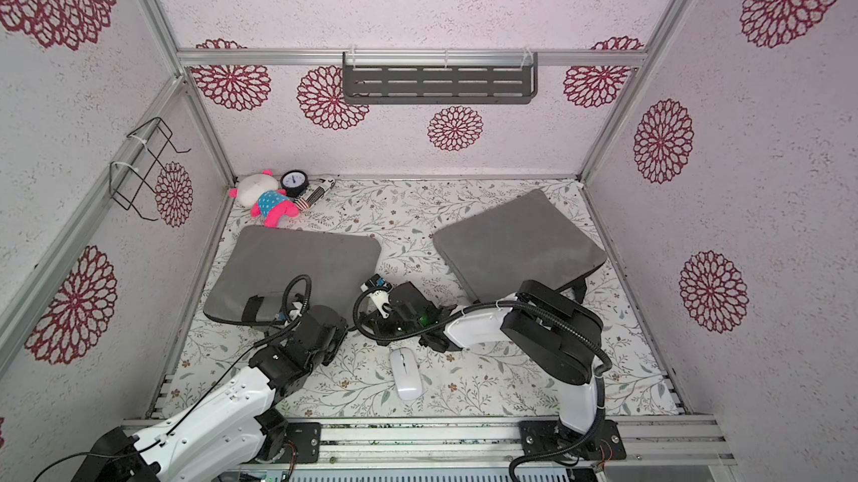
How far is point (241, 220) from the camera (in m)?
1.133
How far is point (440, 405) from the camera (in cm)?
80.3
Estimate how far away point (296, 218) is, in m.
1.133
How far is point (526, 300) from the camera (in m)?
0.564
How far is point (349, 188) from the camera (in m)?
1.216
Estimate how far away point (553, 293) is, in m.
0.545
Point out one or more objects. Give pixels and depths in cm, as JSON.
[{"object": "white computer mouse", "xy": [407, 378], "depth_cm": 82.1}, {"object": "pink white plush toy", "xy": [261, 192], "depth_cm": 110.9}, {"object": "aluminium front rail", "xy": [347, 440], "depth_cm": 76.8}, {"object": "black round gauge", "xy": [295, 182], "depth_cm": 119.6}, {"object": "small striped tool", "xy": [302, 203], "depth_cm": 112.5}]
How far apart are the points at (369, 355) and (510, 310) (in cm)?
43.8
